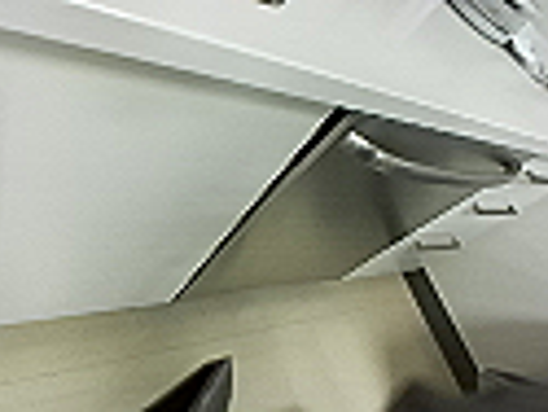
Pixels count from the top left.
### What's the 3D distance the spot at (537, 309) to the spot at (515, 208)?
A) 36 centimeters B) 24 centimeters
A)

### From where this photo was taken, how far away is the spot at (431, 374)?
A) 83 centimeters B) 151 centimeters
B)

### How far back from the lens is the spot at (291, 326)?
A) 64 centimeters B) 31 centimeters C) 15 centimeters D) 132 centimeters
D)

